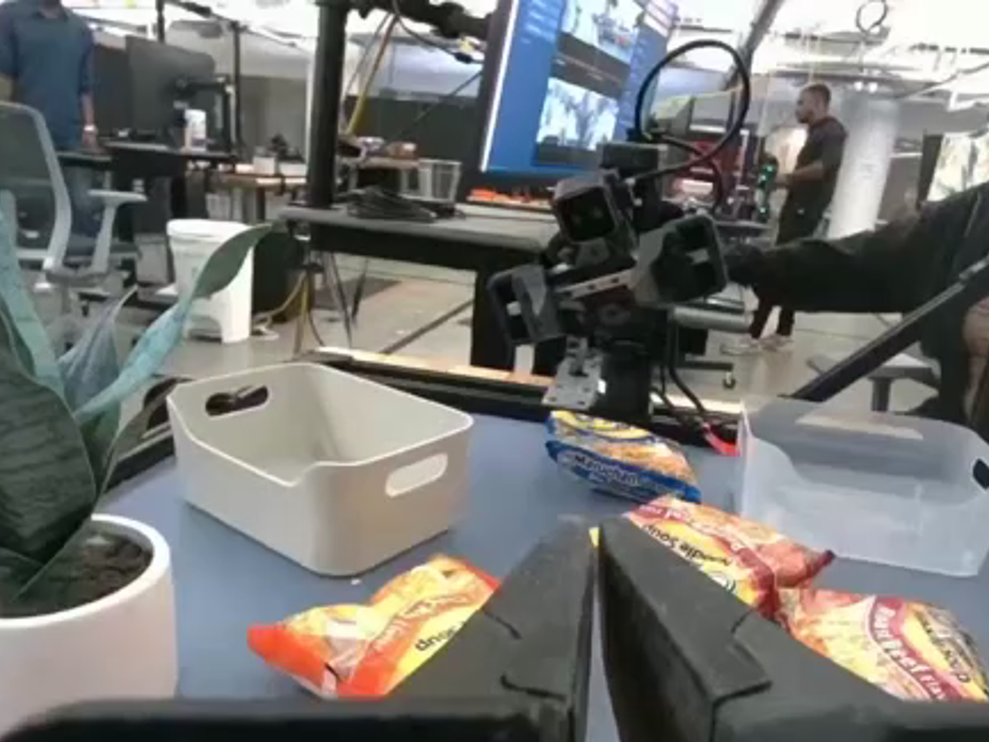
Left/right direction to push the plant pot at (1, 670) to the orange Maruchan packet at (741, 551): right.
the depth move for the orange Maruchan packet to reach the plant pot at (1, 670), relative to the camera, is closer
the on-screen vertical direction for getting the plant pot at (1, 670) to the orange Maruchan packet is up
